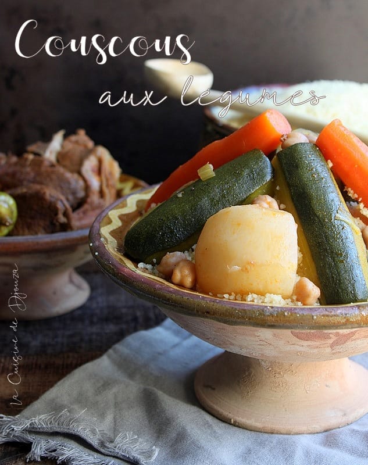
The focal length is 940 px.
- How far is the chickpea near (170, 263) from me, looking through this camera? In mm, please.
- I'd estimate 472mm.
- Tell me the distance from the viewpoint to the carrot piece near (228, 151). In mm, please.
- I'd say 516mm.
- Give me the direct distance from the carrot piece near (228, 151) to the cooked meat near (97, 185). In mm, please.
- 187mm or so.
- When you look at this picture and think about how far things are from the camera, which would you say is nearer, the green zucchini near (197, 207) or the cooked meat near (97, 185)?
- The green zucchini sits closer.
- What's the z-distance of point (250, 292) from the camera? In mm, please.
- Depth: 448mm.
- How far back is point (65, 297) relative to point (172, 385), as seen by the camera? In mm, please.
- It's 122mm deeper.
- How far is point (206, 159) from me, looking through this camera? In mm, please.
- The camera is 524mm from point (206, 159).
